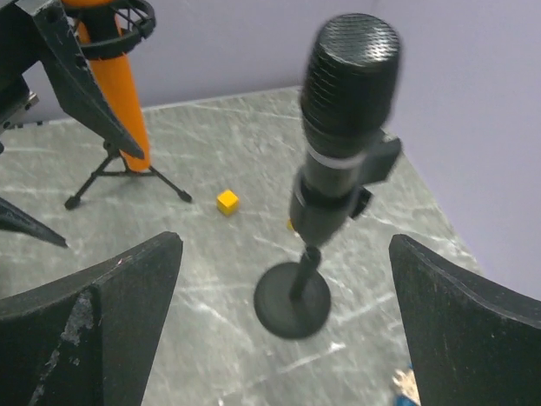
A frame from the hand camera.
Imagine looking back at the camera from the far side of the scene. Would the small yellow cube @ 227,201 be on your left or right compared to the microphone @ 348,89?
right
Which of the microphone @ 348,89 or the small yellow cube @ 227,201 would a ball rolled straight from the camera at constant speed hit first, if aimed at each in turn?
the microphone
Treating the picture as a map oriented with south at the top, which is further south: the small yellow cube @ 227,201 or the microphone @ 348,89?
the microphone
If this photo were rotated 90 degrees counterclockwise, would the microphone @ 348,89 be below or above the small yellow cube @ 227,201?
above
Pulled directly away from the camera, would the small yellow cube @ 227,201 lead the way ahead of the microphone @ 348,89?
yes
